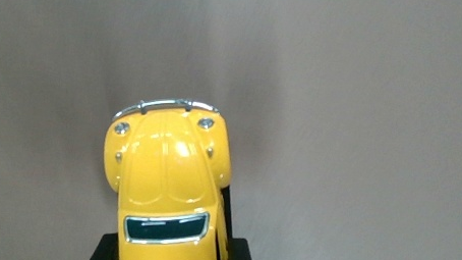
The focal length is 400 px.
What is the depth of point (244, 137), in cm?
18.7
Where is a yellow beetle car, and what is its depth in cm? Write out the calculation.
Position in the image: (166, 149)
Edges: (118, 235), (226, 227)
Size in pixels = sqrt((226 - 118)^2 + (235 - 227)^2) = 108 px
Real size: about 3.9 cm
Depth = focal length * real size / size in pixels = 400 * 3.9 / 108 = 14.4 cm
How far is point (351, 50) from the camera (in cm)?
18.2
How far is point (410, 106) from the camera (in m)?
0.185
